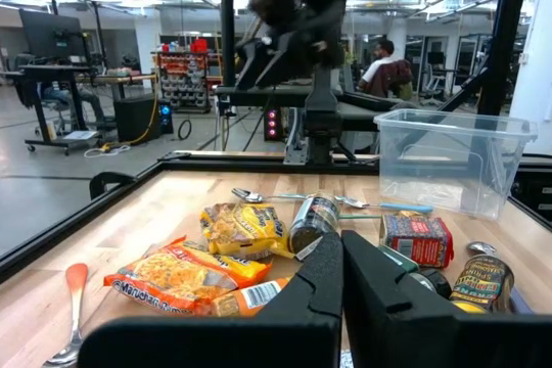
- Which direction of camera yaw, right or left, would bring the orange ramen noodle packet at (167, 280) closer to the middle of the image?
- Left
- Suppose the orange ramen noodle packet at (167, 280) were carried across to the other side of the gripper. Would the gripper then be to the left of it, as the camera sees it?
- Yes
